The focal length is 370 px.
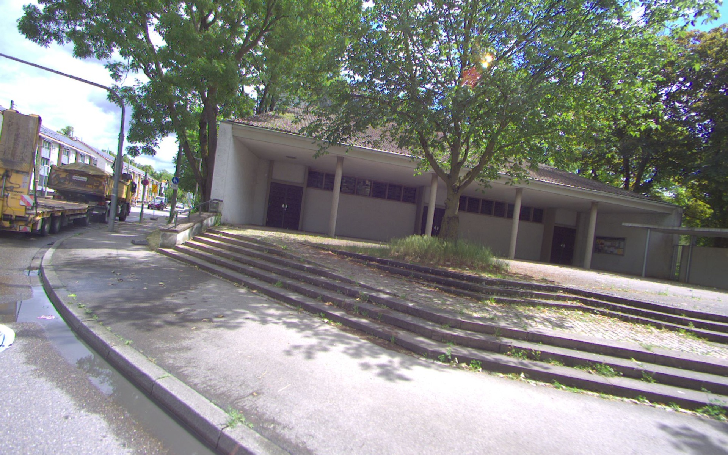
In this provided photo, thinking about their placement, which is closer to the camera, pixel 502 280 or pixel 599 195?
pixel 502 280

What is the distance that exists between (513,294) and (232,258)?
6643 mm

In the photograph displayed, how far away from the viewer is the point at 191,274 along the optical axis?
8074mm

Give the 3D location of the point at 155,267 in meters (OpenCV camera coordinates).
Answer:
(-4.71, 0.63, 8.38)

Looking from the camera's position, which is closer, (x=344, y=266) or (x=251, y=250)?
(x=344, y=266)

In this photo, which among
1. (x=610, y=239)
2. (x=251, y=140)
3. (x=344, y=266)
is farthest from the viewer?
(x=610, y=239)

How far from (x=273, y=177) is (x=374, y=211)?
619cm

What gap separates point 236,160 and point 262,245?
7209 millimetres

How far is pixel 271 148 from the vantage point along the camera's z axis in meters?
17.2

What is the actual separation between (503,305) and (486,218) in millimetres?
18735

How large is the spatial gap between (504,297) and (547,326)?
1569 millimetres

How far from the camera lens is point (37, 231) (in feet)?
38.4

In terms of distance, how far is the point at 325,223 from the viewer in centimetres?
2214

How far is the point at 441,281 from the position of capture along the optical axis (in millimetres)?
7827

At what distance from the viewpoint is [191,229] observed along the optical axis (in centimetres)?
1223

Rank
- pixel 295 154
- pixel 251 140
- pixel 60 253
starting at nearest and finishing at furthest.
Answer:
pixel 60 253 < pixel 251 140 < pixel 295 154

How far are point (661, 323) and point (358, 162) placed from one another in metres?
13.2

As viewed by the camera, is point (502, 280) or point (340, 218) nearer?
point (502, 280)

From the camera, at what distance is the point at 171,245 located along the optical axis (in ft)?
36.7

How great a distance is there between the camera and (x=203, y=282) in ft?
23.9

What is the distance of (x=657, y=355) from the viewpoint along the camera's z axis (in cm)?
458

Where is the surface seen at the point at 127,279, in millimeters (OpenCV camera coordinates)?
(-4330, 733, 6797)

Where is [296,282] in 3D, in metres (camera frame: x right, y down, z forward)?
(-1.35, 0.84, 7.33)
